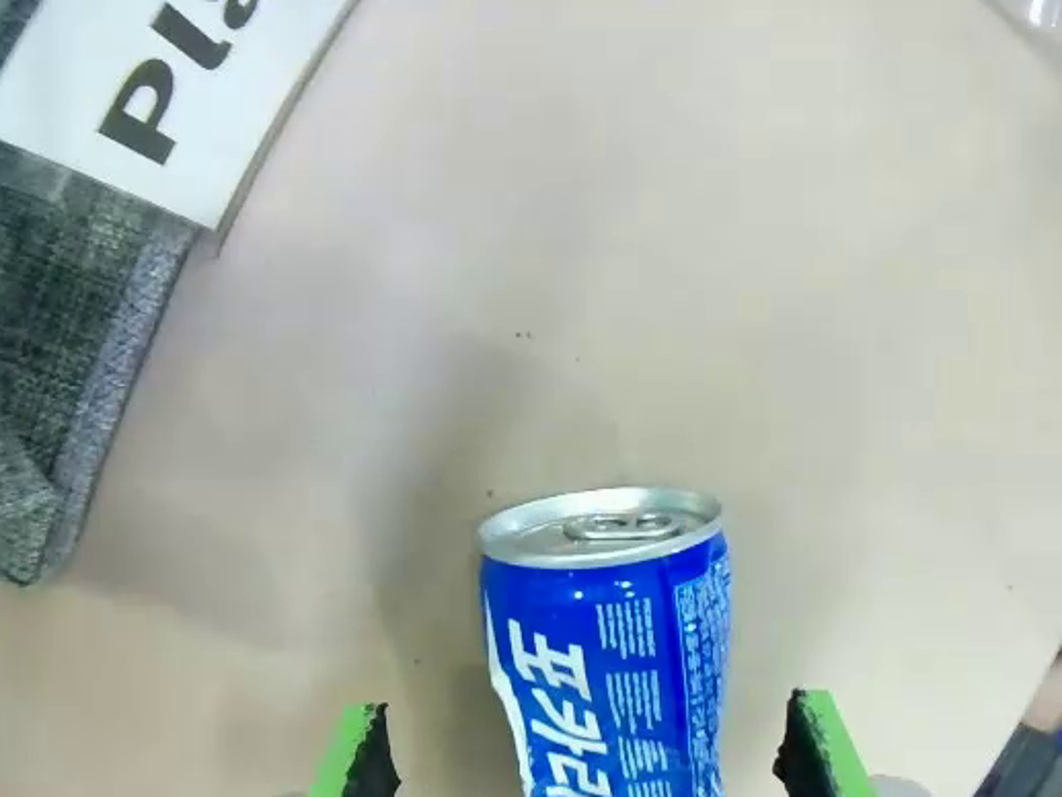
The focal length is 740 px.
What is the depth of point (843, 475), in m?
0.194
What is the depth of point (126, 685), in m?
0.163
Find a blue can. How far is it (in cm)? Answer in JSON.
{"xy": [602, 580], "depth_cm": 13.0}
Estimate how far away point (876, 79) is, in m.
0.169
